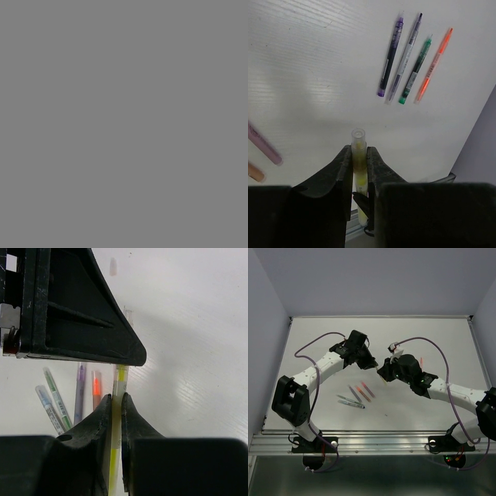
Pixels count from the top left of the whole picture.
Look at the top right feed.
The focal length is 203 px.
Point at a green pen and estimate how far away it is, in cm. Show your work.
Pixel: (416, 70)
Opposite edges: (400, 103), (430, 36)
Apparent size = √((430 − 400)² + (103 − 36)²) = 73 px
Real size ≈ 12.0 cm
Distance = focal length × real size / apparent size = 203 × 12.0 / 73 = 33.4 cm
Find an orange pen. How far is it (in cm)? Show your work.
Pixel: (434, 64)
Opposite edges: (416, 103), (451, 28)
Apparent size = √((451 − 416)² + (103 − 28)²) = 83 px
Real size ≈ 14.3 cm
Distance = focal length × real size / apparent size = 203 × 14.3 / 83 = 35.0 cm
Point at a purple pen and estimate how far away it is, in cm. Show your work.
Pixel: (390, 57)
Opposite edges: (380, 96), (401, 16)
Apparent size = √((401 − 380)² + (96 − 16)²) = 83 px
Real size ≈ 11.5 cm
Distance = focal length × real size / apparent size = 203 × 11.5 / 83 = 28.1 cm
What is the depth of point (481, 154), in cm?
65.7
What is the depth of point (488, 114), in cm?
63.6
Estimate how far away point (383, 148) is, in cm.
39.9
